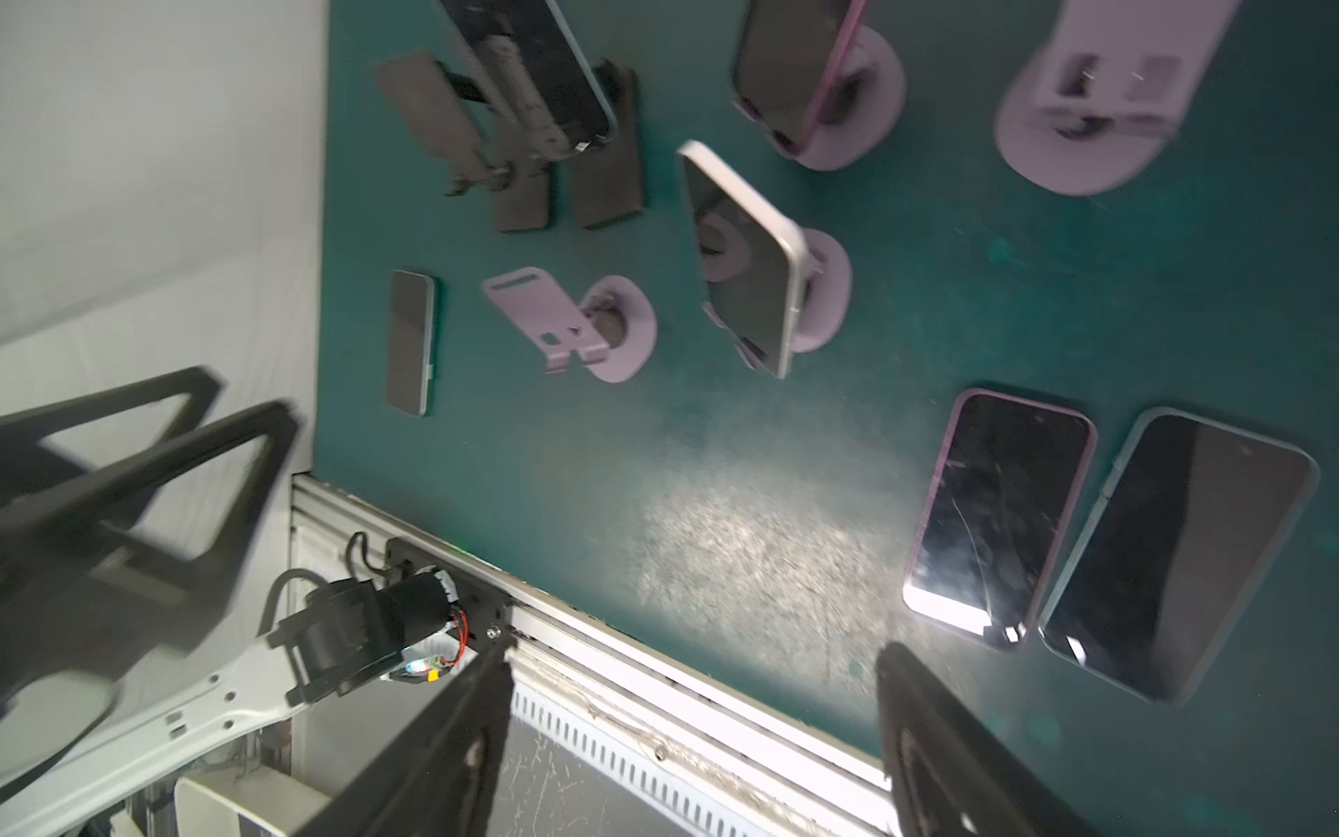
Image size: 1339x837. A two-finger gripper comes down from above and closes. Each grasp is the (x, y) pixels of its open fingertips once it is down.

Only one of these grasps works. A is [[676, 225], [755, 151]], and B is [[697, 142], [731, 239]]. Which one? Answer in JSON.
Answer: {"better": "A", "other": "slips"}

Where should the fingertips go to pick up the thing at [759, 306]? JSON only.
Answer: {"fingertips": [[685, 266], [774, 139]]}

